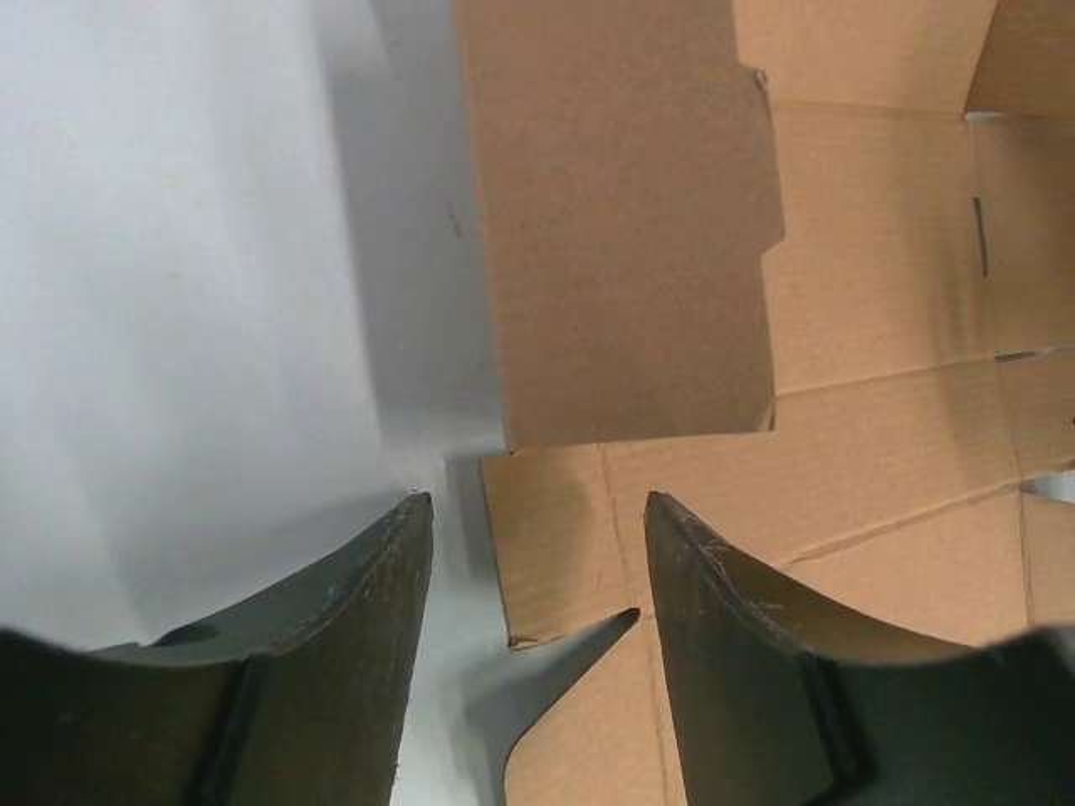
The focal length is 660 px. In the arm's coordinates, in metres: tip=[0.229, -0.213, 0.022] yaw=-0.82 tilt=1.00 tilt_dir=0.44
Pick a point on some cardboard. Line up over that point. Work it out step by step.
Cardboard: at (874, 318)
Going straight down, the gripper lands at: (510, 491)
Offset right in the image ≈ 0.129 m
Offset up in the image ≈ 0.052 m
Image right, in the arm's axes = (cos(yaw), sin(yaw)) = (cos(-0.82), sin(-0.82)) = (0.682, -0.731)
Image up, in the arm's axes = (-sin(yaw), cos(yaw)) = (0.731, 0.682)
Move = offset right · image right + offset up · image up = 0.129 · (0.682, -0.731) + 0.052 · (0.731, 0.682) = (0.126, -0.059) m
Goal = tip + move = (0.229, -0.213) + (0.126, -0.059) = (0.355, -0.272) m
Length of the move = √(0.126² + (-0.059)²) = 0.139 m
Lined up before moving (within 0.02 m)? 0.139 ≥ 0.02, so no
